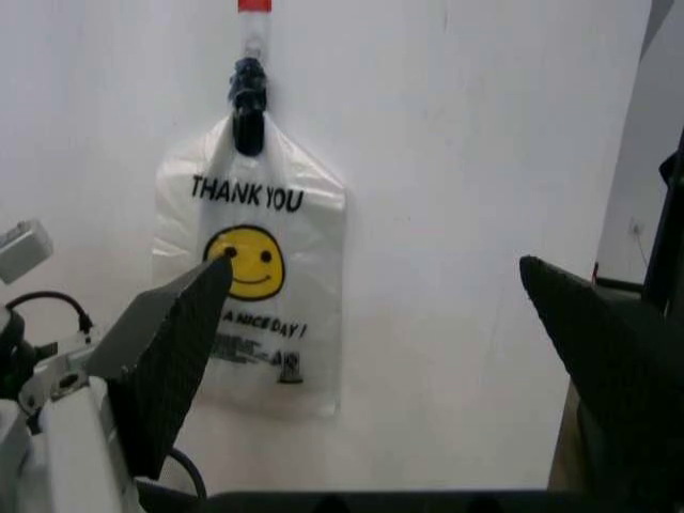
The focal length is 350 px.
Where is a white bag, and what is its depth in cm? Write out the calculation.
Pixel: (269, 208)
Edges: (152, 259), (341, 266)
Apparent size = √((341 − 152)² + (266 − 259)²) = 189 px
Physical size ≈ 29.8 cm
Distance from the camera = focal length × physical size / apparent size = 350 × 29.8 / 189 = 55.2 cm
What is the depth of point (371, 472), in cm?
58.7
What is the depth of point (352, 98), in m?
0.50
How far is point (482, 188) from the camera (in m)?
0.49
